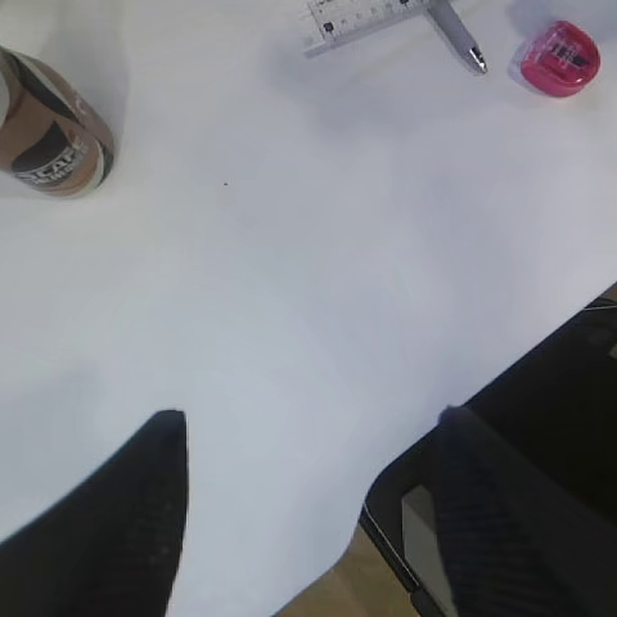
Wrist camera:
what depth is the bottle near column 10, row 108 at
(Unit: inches) Round it. Leave out the unit.
11
What left-right and up-down translation of the end effector aligns it with the pink pencil sharpener, leaving depth alone in inches? Round it.
right by 6; up by 2
How far are the fingers' ends from the ruler in inches? Round it. Leave out the unit.
13
If I'm looking through this camera, how far away is the pink pencil sharpener in inches? Round it. Leave out the unit.
15
